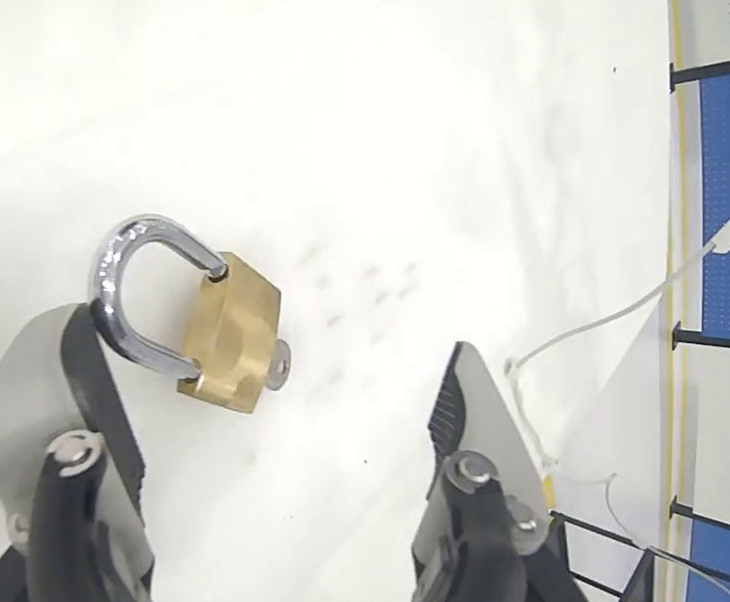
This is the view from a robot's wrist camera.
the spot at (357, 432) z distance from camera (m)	0.22
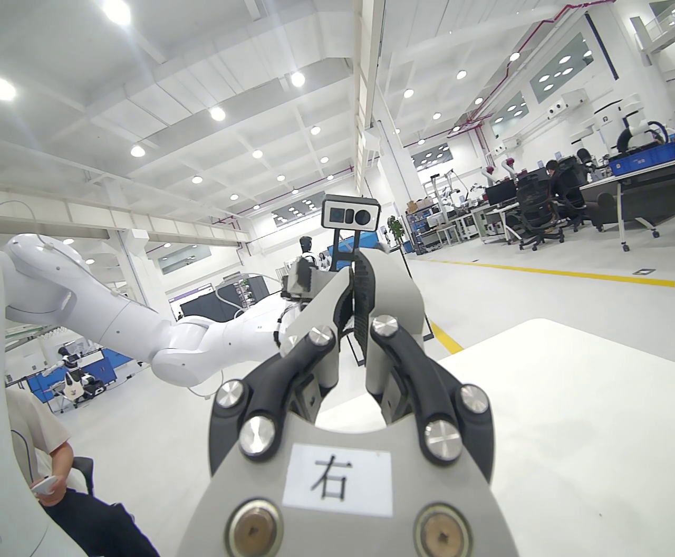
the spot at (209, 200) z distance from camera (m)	5.90
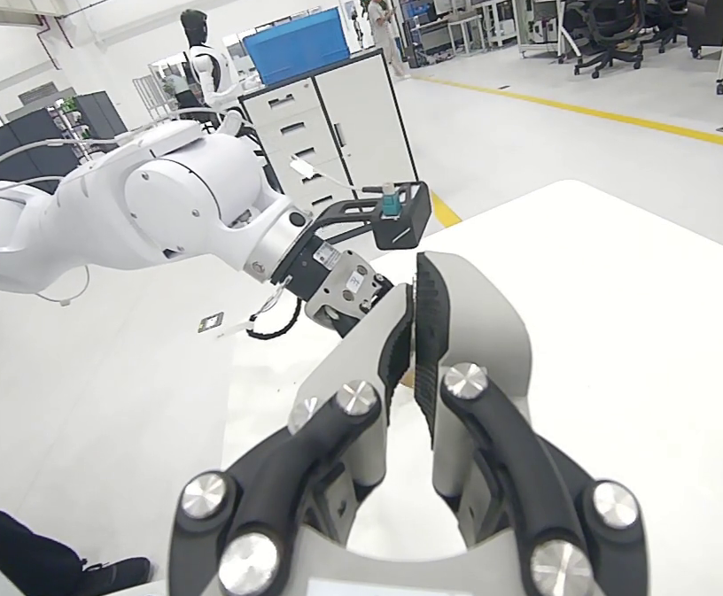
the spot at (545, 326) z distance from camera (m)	0.43
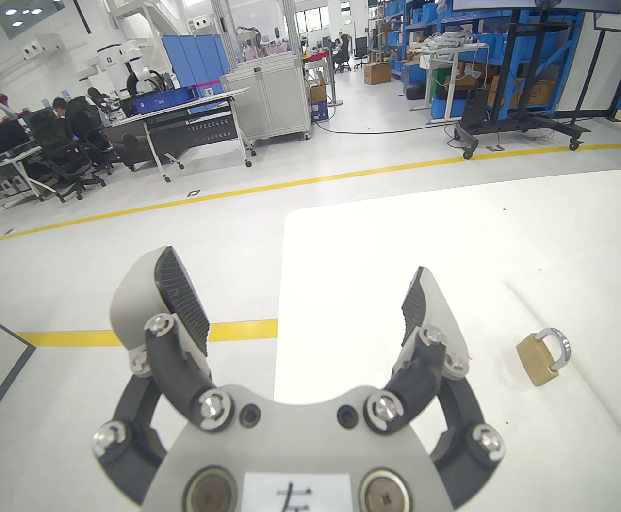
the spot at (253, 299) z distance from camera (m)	1.25
